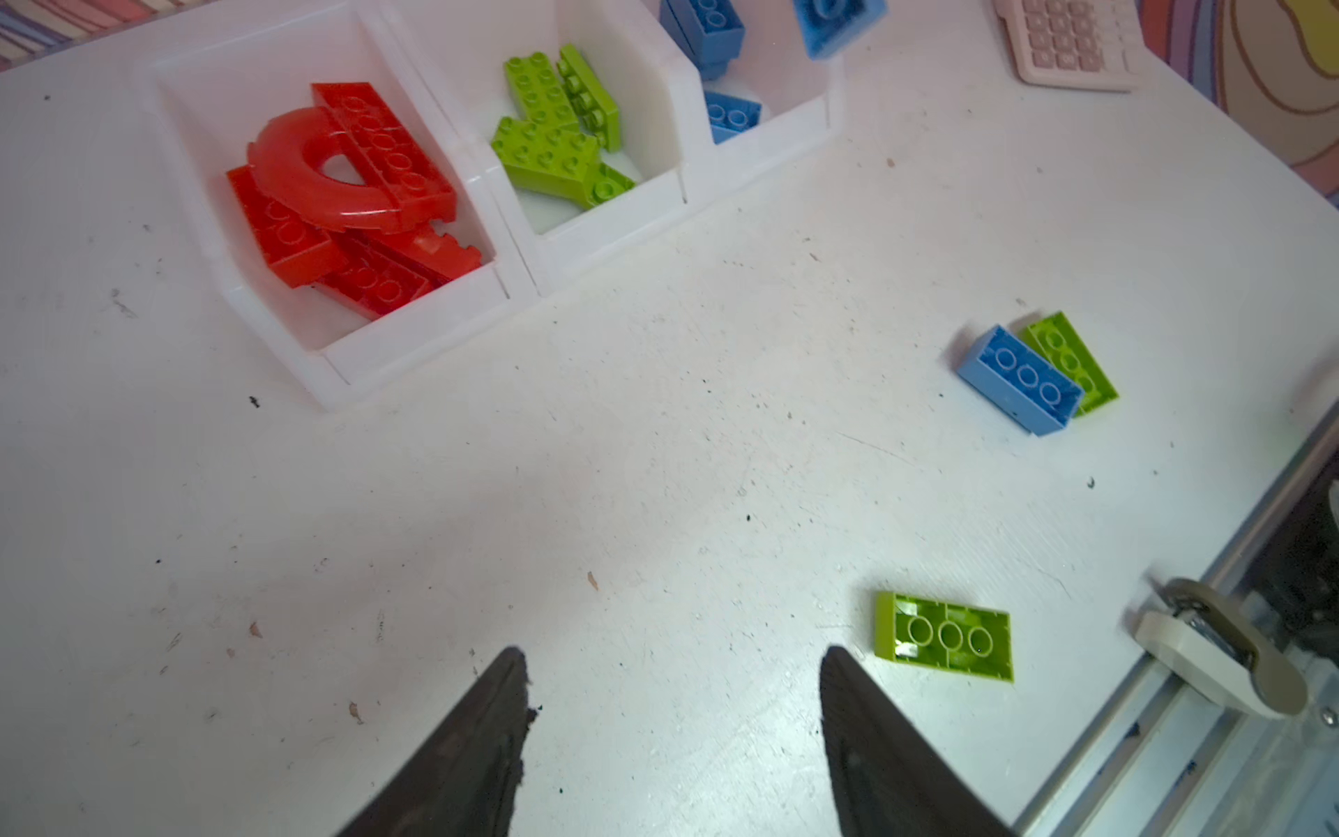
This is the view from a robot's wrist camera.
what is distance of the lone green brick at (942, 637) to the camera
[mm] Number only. 247
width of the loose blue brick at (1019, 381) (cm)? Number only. 4.2
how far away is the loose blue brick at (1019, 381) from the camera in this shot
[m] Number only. 0.290
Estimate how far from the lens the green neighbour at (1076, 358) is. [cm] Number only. 31.0
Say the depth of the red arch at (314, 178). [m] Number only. 0.244
